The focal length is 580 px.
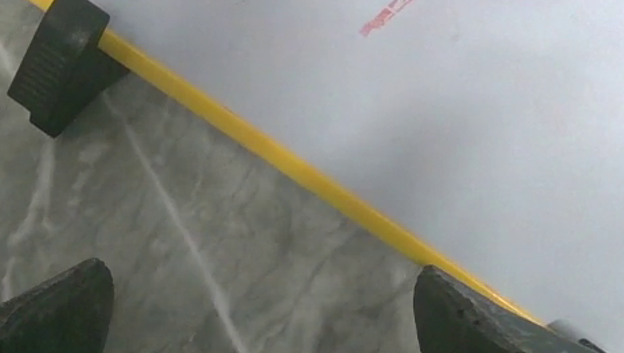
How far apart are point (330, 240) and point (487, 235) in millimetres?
44

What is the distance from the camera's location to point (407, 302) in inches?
6.65

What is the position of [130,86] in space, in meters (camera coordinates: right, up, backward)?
(-0.055, 0.027, -0.176)

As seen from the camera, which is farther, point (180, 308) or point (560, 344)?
point (180, 308)

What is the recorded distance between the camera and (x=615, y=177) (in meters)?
0.15

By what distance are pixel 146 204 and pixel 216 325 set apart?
0.04m

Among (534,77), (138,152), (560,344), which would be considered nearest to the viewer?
(560,344)

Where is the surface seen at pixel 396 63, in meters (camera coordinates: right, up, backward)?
(0.021, 0.029, -0.151)

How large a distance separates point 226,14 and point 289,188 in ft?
0.17

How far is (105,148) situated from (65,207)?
0.82 inches

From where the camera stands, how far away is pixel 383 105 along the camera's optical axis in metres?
0.15

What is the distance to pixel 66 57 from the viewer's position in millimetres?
140

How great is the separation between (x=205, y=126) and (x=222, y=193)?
0.074 feet

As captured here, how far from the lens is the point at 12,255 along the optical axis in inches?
5.81

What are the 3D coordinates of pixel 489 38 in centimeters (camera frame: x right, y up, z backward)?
(4.4, 3.4, -14.7)

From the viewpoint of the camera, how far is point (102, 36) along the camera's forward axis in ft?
0.50

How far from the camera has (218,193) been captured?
0.553 ft

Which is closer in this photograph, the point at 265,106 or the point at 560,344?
the point at 560,344

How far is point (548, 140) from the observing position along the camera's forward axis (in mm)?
148

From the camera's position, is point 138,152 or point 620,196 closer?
point 620,196

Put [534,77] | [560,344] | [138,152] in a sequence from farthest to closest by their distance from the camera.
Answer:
[138,152], [534,77], [560,344]

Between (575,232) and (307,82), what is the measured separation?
79 millimetres

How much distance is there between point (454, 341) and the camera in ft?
0.38
